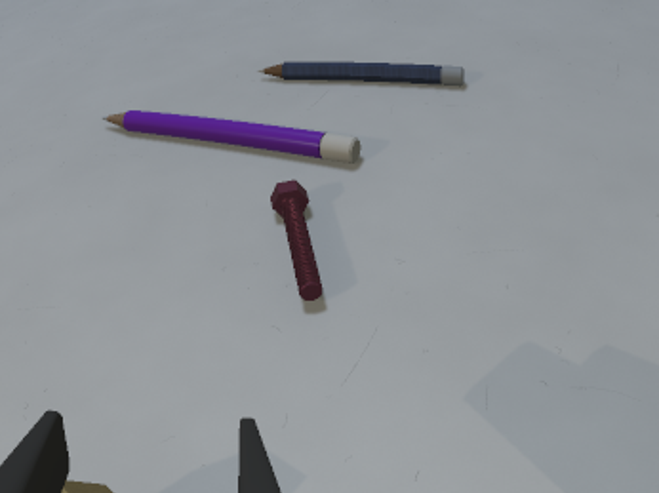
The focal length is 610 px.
Distance of the pencil near (368, 73) from the lens?
Options: 145 mm | 316 mm
316 mm

Distance of the marker near (242, 134) from the lens?
Options: 389 mm | 275 mm
275 mm

Distance of the bolt near (292, 208) from the lens?
Options: 472 mm | 988 mm | 2068 mm | 226 mm
226 mm

Distance of the surface at (157, 225) from the lens?
Options: 128 mm | 68 mm | 244 mm | 462 mm
244 mm

Distance of the surface at (197, 166) from the lens?
Options: 167 mm | 102 mm | 275 mm
275 mm

Distance of the surface at (240, 145) from the lens?
Options: 133 mm | 280 mm | 63 mm | 591 mm
280 mm

The surface at (442, 438) — depth?
Options: 88 mm | 158 mm
158 mm

